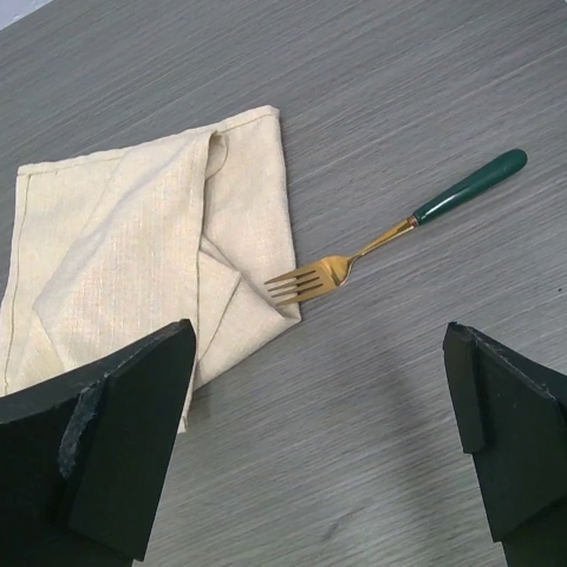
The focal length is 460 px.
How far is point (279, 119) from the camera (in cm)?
36.2
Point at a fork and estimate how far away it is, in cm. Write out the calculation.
Pixel: (308, 282)
Opposite edges: (276, 298), (524, 164)
Size in the image = sqrt((524 - 276)^2 + (298 - 164)^2) = 282 px
Actual size ≈ 18.5 cm
Distance = focal length * actual size / size in the image = 460 * 18.5 / 282 = 30.2 cm
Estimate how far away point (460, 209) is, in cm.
30.7
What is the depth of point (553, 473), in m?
0.083
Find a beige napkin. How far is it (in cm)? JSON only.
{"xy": [143, 236], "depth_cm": 32.6}
